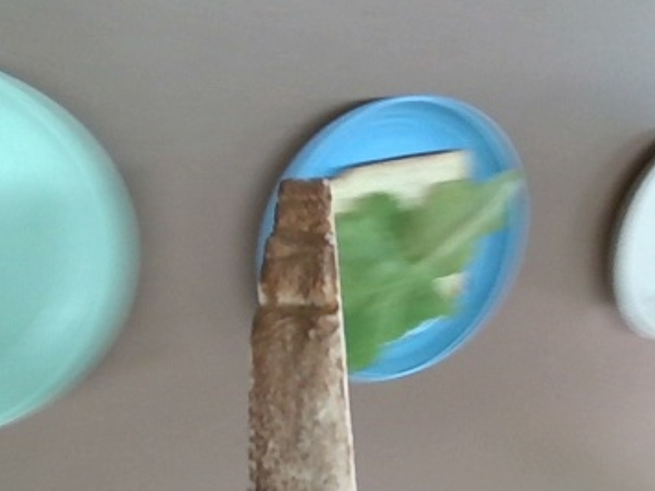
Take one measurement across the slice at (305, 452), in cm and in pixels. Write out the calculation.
True size ≈ 1.9 cm
Endpoints: (250, 457), (354, 449)
Apparent size = √((354 − 250)² + (457 − 449)²) = 104 px
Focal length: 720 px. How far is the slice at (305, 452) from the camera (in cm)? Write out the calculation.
Depth = focal length × true size / apparent size = 720 × 1.9 / 104 = 13.2 cm
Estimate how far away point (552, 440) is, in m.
0.678
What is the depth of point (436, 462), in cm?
60.8
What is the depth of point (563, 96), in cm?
54.6
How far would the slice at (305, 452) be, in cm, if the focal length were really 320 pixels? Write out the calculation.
Depth = focal length × true size / apparent size = 320 × 1.9 / 104 = 5.8 cm
